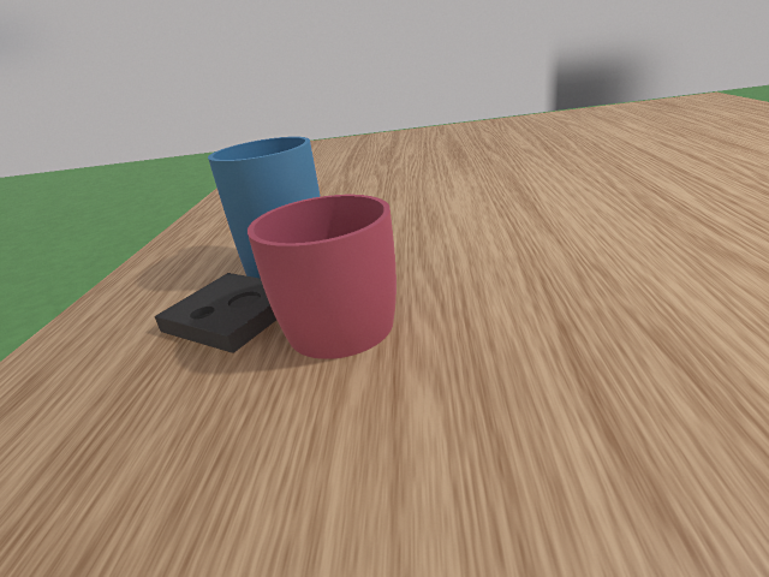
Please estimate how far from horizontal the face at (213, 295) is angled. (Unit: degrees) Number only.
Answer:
0
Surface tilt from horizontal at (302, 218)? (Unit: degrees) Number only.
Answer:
90
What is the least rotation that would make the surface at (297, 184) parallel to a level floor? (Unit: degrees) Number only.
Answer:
90
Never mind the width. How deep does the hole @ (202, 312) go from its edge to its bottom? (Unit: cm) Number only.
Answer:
0.6
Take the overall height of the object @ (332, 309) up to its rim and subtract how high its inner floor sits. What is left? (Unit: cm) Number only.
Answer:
7.5
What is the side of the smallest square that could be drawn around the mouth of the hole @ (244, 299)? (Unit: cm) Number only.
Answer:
2.4
